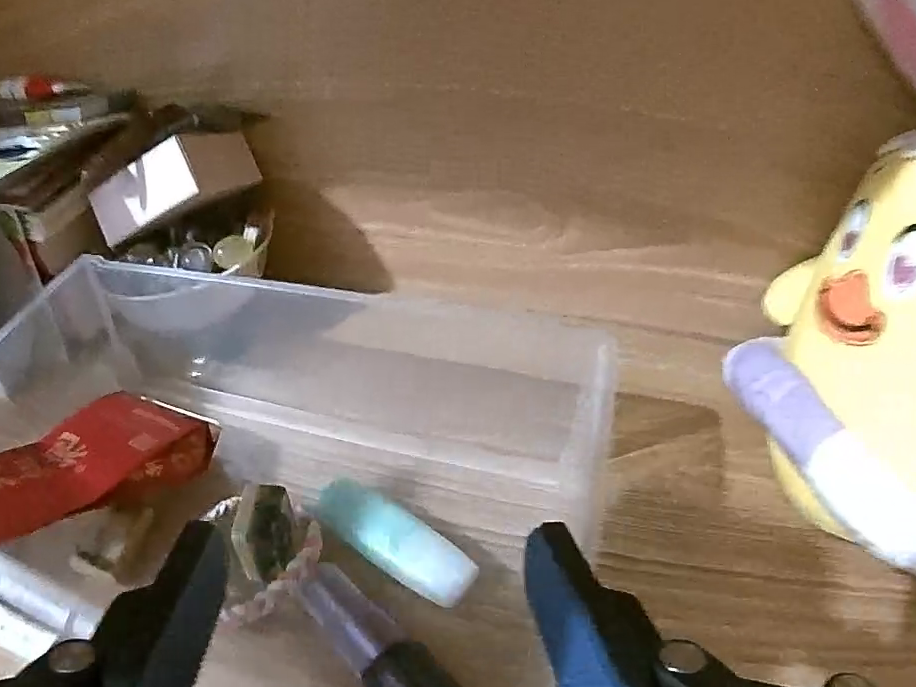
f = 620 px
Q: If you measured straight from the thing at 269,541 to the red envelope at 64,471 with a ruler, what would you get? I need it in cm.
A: 8.8 centimetres
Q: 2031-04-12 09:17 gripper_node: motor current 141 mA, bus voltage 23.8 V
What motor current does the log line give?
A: 141 mA
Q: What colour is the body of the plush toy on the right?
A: Yellow
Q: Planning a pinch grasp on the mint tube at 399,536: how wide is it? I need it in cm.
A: 2.5 centimetres
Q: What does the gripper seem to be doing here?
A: It seems to be reaching into a clear plastic bin to pick up or put down a small item.
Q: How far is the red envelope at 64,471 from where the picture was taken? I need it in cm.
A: 22.1 centimetres
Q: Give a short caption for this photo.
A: Gripper over a clear bin of small items
